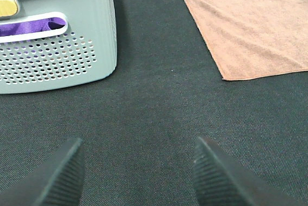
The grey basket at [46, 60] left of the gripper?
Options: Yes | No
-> Yes
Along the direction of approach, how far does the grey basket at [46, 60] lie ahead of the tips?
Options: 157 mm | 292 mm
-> 292 mm
